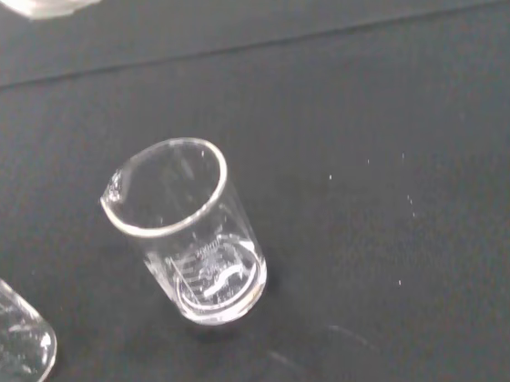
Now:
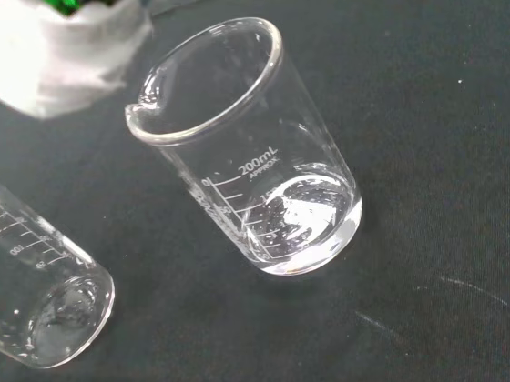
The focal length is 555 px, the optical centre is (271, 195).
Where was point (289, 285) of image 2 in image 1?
[213, 332]
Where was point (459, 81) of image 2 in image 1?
[330, 177]
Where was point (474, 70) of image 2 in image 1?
[341, 170]
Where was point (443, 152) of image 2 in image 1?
[322, 231]
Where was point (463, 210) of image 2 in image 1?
[337, 276]
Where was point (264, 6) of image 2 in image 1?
[168, 87]
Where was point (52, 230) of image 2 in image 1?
[10, 292]
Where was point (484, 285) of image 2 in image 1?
[353, 330]
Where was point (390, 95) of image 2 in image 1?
[281, 182]
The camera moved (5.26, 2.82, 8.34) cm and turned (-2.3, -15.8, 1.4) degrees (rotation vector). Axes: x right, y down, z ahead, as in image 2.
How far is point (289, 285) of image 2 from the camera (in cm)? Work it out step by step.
Same point in image 1: (213, 332)
Lens distortion: small
Without the rotation = (213, 332) rotated by (2.3, 15.8, -1.4) degrees = (370, 309)
Shift in x = 370 − 289 = 81 px
Pixels from centre = 370 − 271 = 99 px
Depth = (focal length × move right − pixels from centre × move ahead) / shift = (555 × 5.26 − 99 × 8.34) / 81 = (2919.3 − 825.66) / 81 = 2093.64 / 81 = 25.8 cm
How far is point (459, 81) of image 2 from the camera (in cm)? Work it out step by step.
Same point in image 1: (330, 177)
Lens distortion: small
Without the rotation = (330, 177) rotated by (2.3, 15.8, -1.4) degrees = (493, 149)
Shift in y = 149 − 81 = 68 px
Pixels from centre = 149 − 195 = -46 px
Depth = (focal length × move down − pixels from centre × move ahead) / shift = (555 × 2.82 − (-46) × 8.34) / 68 = (1565.1 − (-383.64)) / 68 = 1948.74 / 68 = 28.7 cm
